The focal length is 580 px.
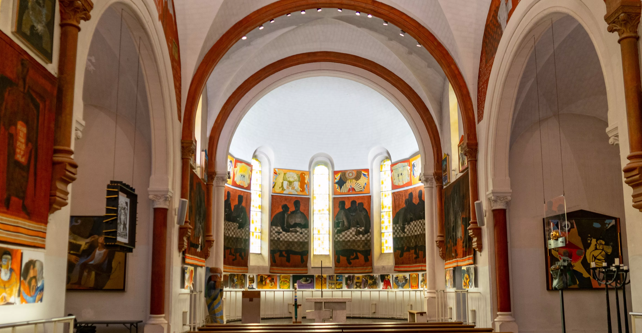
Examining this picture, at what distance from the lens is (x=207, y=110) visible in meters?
18.7

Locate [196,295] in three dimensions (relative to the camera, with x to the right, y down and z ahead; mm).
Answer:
(-3245, 3366, 15345)

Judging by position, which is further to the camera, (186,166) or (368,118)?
(368,118)

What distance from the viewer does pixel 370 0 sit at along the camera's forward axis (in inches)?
612

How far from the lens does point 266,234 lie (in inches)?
995

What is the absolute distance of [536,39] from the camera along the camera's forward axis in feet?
37.1

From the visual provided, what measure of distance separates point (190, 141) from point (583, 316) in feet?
32.8

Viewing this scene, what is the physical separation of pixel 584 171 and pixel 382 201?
40.8ft

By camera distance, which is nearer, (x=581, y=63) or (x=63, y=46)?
(x=63, y=46)

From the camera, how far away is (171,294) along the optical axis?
12.8 metres

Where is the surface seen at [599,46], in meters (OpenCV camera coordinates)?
(3.74, -1.61, 7.76)

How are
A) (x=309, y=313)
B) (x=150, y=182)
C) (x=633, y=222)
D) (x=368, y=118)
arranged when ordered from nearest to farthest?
(x=633, y=222) → (x=150, y=182) → (x=309, y=313) → (x=368, y=118)

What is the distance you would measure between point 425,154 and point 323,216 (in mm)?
8253

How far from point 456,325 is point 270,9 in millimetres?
9255

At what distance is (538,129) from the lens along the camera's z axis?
14.1 metres

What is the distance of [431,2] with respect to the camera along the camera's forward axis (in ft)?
47.1

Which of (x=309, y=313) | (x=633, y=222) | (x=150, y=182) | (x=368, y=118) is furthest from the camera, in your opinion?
(x=368, y=118)

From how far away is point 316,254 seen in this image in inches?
1018

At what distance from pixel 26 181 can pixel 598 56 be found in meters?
7.29

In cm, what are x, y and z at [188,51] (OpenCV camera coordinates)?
(-317, -274, 1402)

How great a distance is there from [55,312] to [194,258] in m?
9.28

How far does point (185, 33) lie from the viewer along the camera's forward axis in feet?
45.7

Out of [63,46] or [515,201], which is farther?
[515,201]
